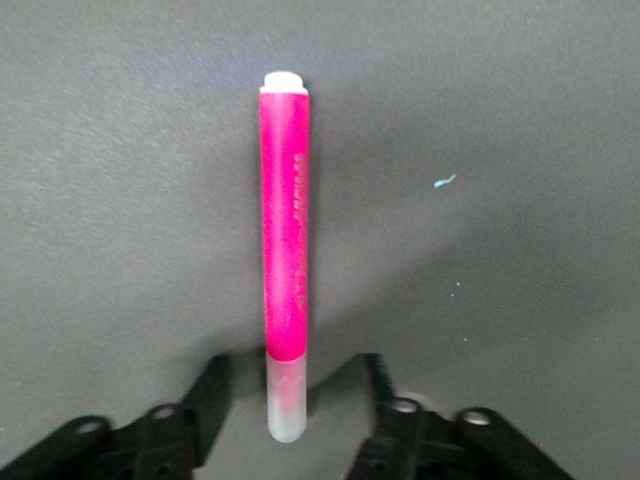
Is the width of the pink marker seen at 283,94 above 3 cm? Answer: No.
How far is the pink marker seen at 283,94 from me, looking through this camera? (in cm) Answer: 11.9 cm.
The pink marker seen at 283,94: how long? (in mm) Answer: 138 mm.
